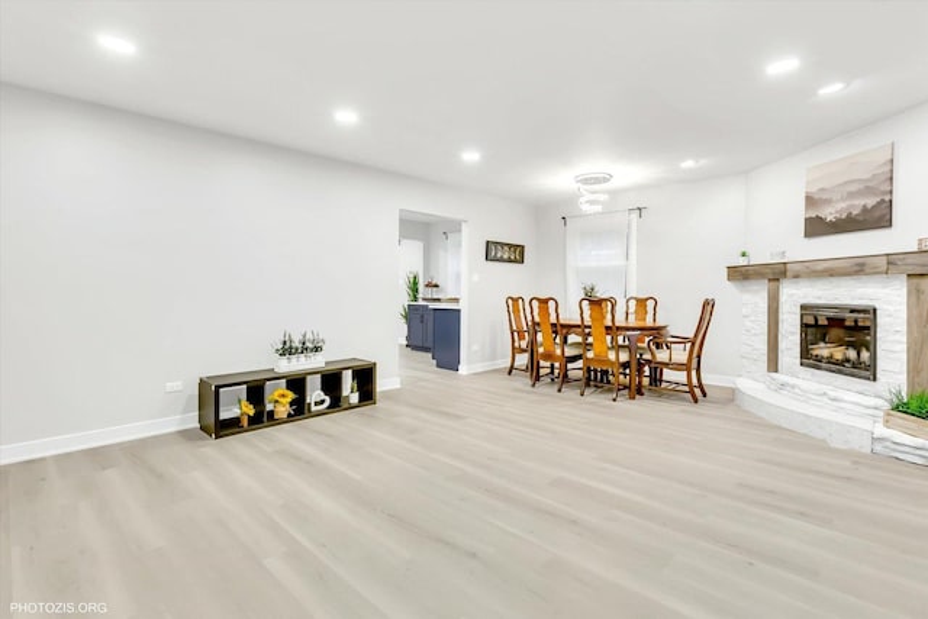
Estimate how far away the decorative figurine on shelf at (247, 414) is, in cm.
366.6
